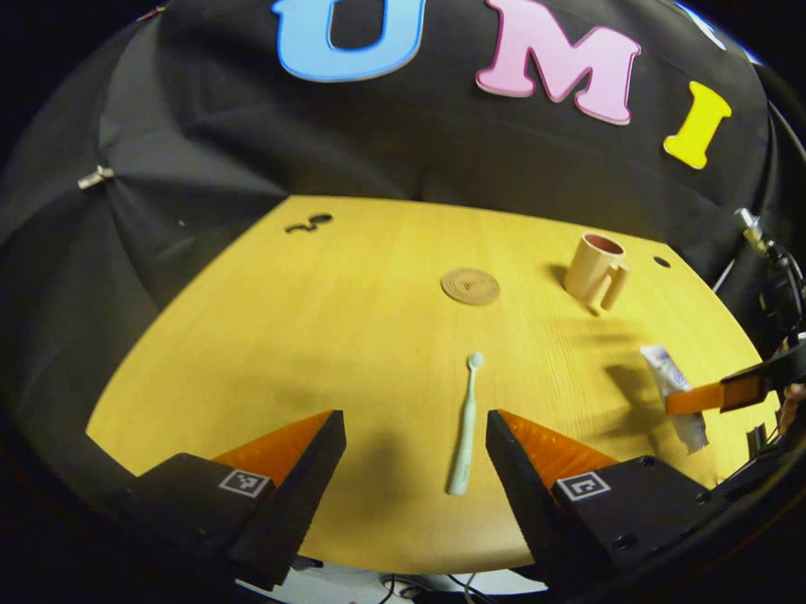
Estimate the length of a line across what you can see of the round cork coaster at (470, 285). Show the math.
Real size ≈ 8.8 cm
Edges: (441, 287), (499, 287)
Size in the image = 499 - 441 = 58 px
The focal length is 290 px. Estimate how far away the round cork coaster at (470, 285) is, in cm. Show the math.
Depth = focal length · real size / size in the image = 290 · 8.8 / 58 = 44.0 cm
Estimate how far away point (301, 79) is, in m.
0.395
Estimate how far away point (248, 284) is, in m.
0.386
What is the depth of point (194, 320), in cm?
31.0
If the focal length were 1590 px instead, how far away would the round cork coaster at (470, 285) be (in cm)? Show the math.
Depth = focal length · real size / size in the image = 1590 · 8.8 / 58 = 241.2 cm
